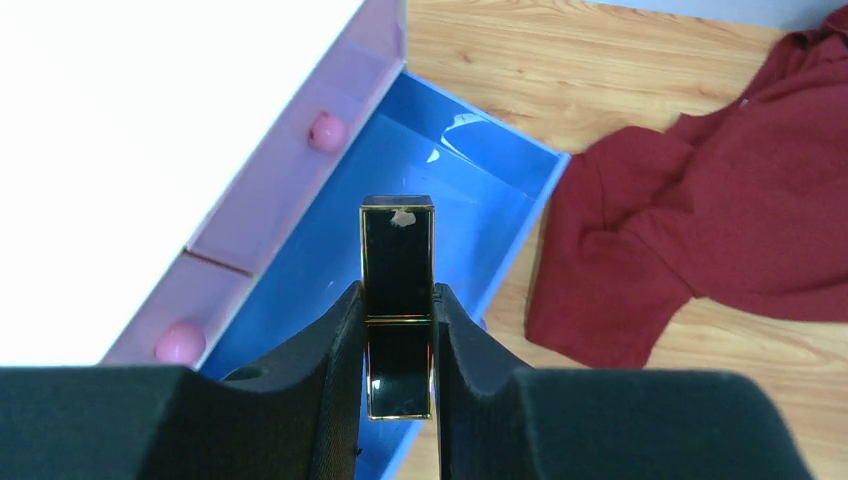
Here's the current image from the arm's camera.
Query: Width of the round pink knob at (328,132) please.
Result: 17 millimeters
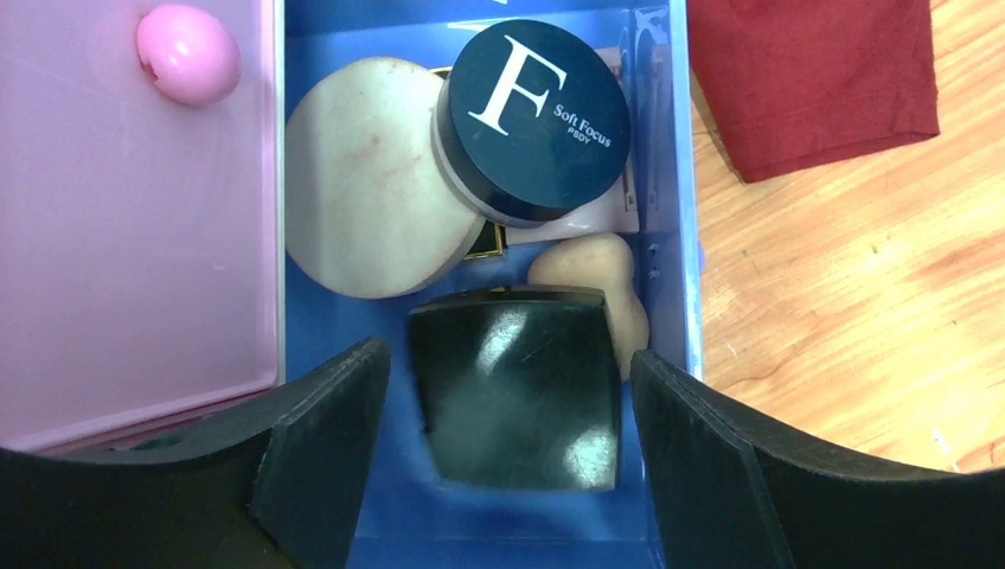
Query: Width of the round navy compact please.
Result: 64 millimeters
